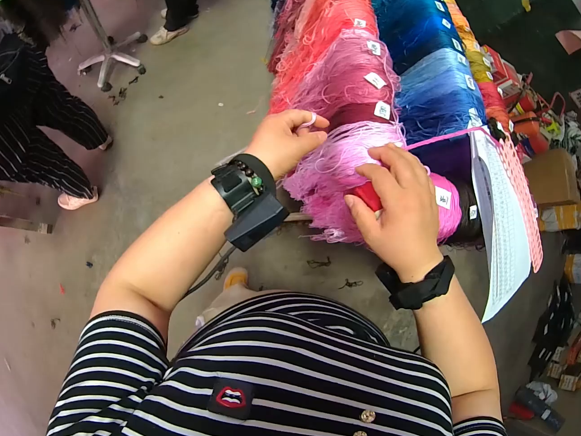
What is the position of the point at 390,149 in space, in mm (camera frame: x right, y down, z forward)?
(116, -77, 297)

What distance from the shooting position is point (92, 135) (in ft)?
3.033

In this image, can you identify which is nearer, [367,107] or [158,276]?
[158,276]

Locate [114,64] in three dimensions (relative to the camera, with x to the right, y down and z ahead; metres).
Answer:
(-1.038, -0.940, 1.231)

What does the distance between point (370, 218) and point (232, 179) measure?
0.160 metres

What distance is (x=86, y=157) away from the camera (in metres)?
1.150

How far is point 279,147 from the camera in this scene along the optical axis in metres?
0.317

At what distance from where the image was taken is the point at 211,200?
0.965ft

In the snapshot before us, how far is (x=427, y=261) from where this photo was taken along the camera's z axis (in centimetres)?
27.8

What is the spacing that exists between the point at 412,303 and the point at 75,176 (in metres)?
1.159

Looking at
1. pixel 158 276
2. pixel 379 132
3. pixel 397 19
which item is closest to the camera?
pixel 158 276

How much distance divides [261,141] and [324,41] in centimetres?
31.0

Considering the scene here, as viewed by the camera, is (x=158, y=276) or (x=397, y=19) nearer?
(x=158, y=276)

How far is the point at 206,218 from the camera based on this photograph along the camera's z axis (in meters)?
0.290

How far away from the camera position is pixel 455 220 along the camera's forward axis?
13.13 inches

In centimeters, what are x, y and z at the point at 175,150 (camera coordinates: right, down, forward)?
(-56.8, -34.2, 127.0)

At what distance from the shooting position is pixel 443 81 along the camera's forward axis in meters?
0.409

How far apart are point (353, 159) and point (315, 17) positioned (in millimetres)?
384

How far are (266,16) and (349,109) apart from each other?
205.3cm

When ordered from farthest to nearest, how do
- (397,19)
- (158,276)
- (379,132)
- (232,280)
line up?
(232,280)
(397,19)
(379,132)
(158,276)

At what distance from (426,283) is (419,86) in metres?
0.402

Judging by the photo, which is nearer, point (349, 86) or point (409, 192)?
point (409, 192)

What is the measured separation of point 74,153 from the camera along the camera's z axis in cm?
112.7
